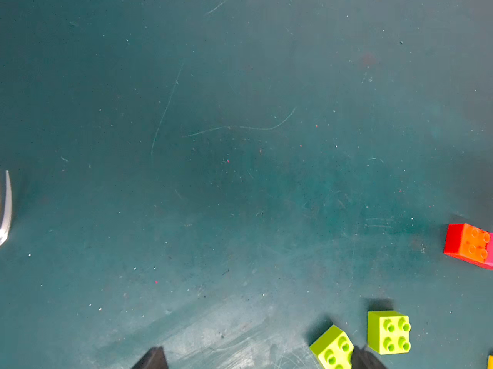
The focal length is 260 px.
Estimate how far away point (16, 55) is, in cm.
19.9
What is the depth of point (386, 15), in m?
0.28
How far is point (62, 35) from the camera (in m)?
0.21
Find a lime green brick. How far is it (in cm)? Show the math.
Position in the image: (332, 347)
Edge pixels: (322, 364), (351, 343)
Size in the image = sqrt((351 - 322)^2 + (364 - 343)^2) = 36 px
Physical size ≈ 3.2 cm
Depth = focal length * physical size / size in the image = 260 * 3.2 / 36 = 23.1 cm
